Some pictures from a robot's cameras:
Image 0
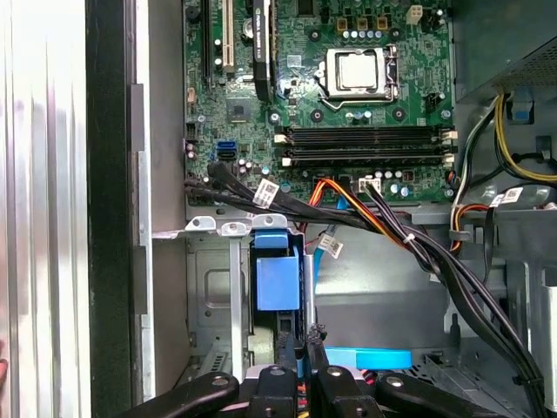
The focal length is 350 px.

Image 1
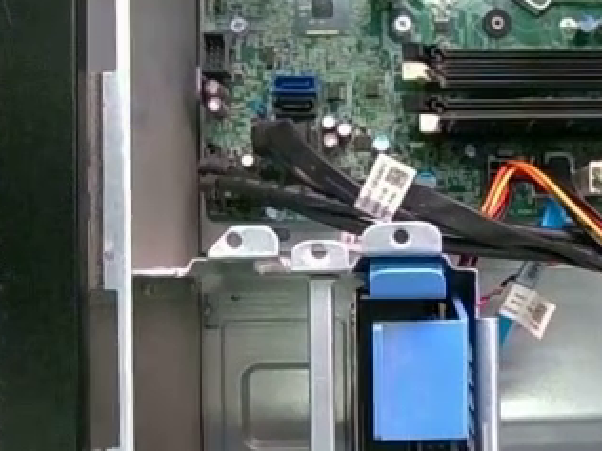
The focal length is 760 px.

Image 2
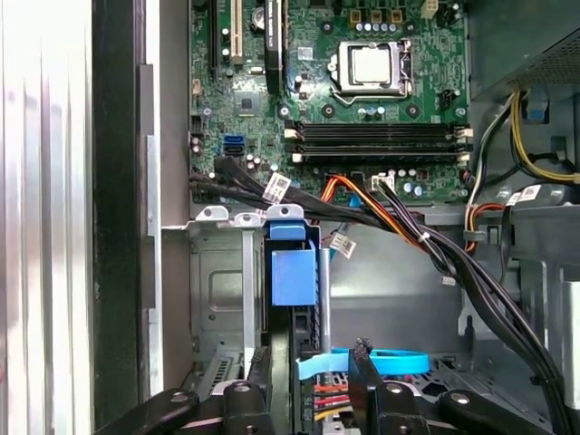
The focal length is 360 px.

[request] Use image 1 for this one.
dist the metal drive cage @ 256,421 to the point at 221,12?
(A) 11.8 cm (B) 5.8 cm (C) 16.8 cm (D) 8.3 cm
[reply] C
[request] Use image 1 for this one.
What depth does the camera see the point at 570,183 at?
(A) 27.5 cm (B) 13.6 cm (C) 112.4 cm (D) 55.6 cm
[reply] A
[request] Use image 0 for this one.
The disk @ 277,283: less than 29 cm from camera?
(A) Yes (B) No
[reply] A
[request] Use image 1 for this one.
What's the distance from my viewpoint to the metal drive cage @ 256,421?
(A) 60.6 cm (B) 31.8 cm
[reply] B
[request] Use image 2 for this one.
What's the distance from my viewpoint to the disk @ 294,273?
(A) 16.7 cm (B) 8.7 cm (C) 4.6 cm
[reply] A
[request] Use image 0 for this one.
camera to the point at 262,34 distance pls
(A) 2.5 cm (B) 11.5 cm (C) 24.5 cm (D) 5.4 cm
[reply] C
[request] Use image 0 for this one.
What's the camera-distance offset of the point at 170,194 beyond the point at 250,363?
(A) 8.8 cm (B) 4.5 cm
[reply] A
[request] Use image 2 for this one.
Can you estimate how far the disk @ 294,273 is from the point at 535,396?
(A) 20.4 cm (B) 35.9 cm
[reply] A
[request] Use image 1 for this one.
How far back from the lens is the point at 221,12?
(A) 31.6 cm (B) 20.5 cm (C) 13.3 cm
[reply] A
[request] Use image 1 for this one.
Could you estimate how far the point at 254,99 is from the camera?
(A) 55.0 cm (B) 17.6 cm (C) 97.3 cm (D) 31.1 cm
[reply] D
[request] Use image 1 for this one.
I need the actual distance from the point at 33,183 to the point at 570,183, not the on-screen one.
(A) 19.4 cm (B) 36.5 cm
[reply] A
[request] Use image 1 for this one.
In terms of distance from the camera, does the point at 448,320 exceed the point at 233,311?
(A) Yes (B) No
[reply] B
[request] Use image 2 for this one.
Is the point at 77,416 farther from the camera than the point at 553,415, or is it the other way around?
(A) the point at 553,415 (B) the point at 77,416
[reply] B
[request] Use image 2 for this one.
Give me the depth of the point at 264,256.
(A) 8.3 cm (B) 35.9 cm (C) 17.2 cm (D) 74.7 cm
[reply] C
